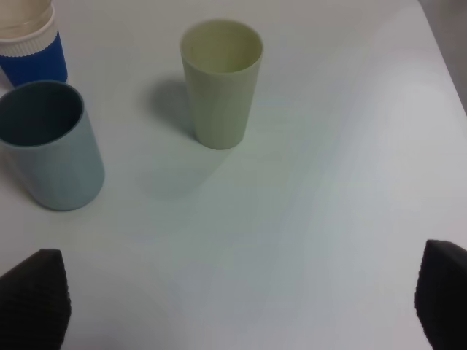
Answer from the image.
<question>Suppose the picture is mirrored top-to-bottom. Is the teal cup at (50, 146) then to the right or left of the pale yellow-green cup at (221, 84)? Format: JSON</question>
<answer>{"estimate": "left"}</answer>
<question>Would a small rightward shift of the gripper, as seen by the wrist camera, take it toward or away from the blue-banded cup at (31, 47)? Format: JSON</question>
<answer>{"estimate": "away from"}</answer>
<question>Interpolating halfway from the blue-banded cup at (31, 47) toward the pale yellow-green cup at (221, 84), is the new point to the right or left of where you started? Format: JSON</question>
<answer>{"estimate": "right"}</answer>
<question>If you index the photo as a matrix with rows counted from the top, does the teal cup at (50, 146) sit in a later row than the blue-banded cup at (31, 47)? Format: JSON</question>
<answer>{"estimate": "yes"}</answer>
